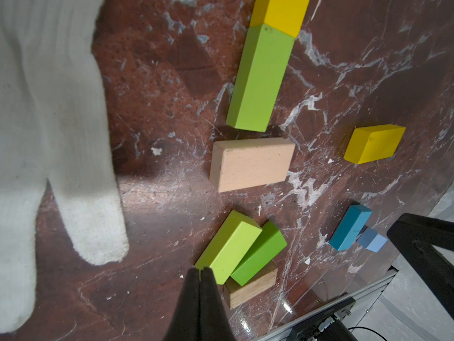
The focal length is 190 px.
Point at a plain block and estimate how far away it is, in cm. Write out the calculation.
Location: (251, 164)
Edge pixels: (250, 138), (253, 186)
Apparent span = √((253 - 250)² + (186 - 138)²) = 48 px
True span ≈ 3.2 cm
Depth = focal length × true span / apparent span = 190 × 3.2 / 48 = 12.7 cm
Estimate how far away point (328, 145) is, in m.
0.178
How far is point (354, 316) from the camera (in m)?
0.536
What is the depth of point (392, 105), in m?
0.193
